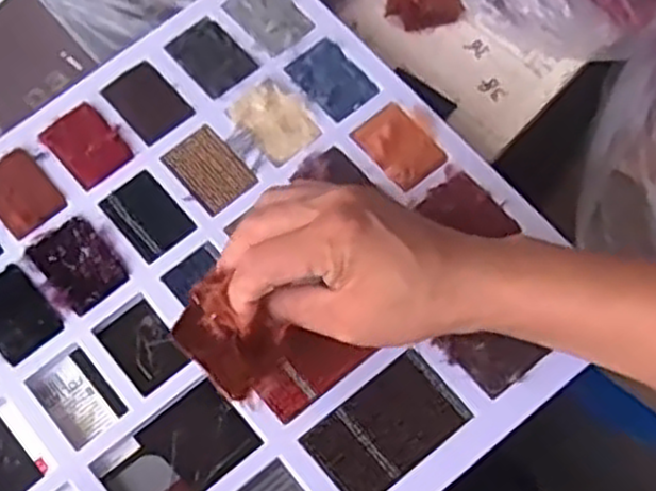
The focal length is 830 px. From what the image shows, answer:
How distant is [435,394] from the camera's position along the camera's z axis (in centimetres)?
49.6

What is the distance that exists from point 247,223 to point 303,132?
129 mm

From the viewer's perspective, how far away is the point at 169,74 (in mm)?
568

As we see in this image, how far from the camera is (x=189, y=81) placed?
1.856ft

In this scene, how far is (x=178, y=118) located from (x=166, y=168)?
0.04 meters

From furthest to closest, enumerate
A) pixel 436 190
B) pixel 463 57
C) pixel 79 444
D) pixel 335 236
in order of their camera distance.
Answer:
pixel 463 57 > pixel 436 190 > pixel 79 444 > pixel 335 236

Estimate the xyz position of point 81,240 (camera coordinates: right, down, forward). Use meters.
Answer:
(-0.154, -0.003, 0.510)

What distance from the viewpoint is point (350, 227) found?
16.12 inches

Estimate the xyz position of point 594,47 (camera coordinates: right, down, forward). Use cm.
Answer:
(18.8, -13.9, 66.0)

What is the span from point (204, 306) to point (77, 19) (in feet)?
0.82

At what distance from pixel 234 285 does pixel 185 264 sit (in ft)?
0.32

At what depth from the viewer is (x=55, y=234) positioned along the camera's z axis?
0.51 meters

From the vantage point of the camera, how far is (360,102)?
570mm

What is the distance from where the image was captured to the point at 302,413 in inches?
18.93

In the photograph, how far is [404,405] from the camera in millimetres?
489

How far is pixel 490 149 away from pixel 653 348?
0.26m

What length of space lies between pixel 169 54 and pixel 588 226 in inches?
18.08

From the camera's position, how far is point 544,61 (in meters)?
0.66

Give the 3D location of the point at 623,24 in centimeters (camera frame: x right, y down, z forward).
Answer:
(20.8, -15.3, 66.1)

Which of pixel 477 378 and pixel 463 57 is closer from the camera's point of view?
pixel 477 378

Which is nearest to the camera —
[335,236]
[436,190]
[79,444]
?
[335,236]

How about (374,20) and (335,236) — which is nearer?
(335,236)
